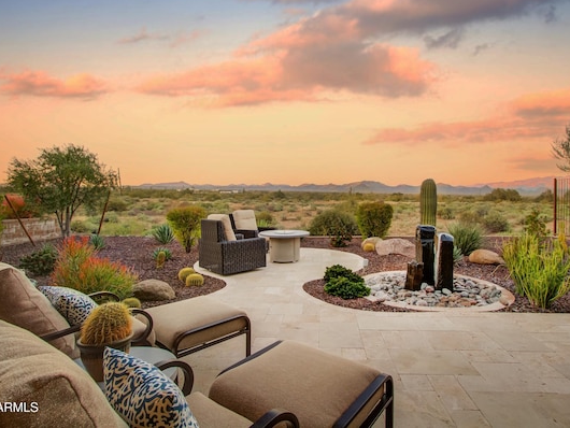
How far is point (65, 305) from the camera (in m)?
2.654
